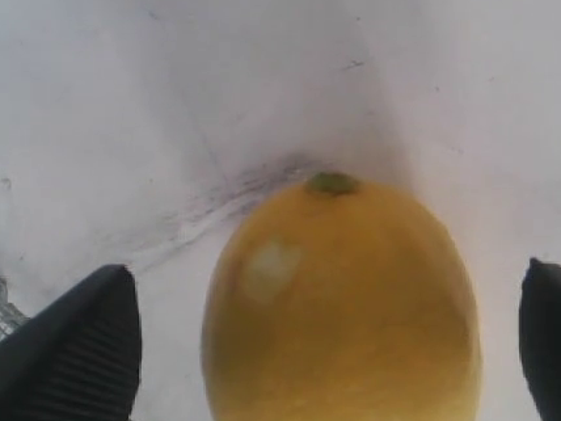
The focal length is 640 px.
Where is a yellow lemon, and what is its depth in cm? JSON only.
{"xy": [342, 349], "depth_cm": 10.4}
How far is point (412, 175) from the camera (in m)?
0.151
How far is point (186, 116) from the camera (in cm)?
16.6
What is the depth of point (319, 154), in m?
0.157
